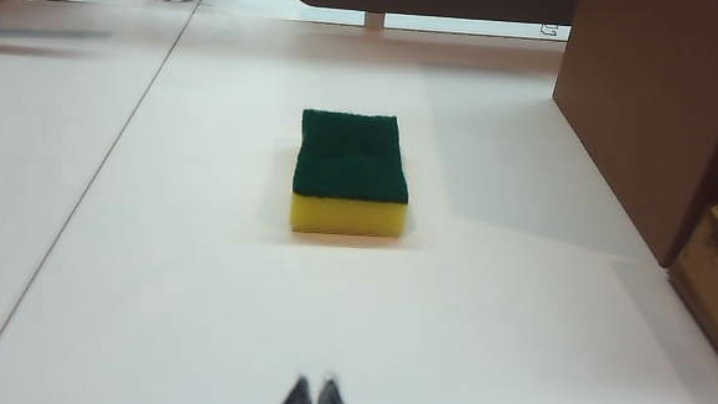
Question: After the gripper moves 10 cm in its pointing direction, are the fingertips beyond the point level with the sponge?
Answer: no

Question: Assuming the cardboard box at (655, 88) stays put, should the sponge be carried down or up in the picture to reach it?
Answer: up

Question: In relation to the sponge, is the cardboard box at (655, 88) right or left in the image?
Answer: right

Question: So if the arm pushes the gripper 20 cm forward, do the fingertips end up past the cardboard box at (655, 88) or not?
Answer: no

